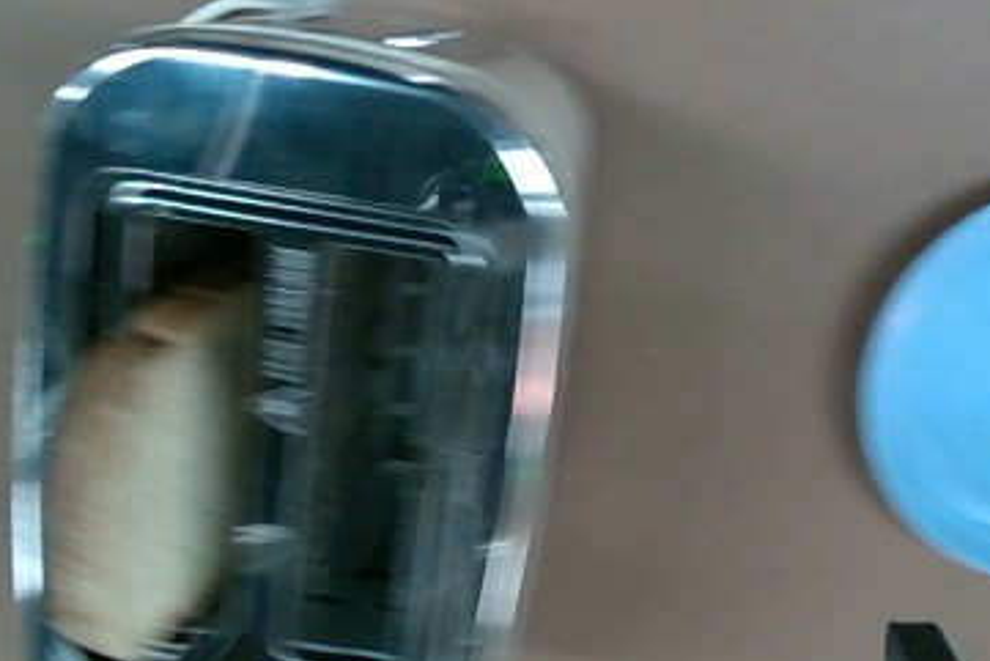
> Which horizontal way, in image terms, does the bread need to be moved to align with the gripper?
right
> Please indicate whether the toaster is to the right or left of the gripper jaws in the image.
left
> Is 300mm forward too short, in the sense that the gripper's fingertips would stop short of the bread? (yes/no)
No.
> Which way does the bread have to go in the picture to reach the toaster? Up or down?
up
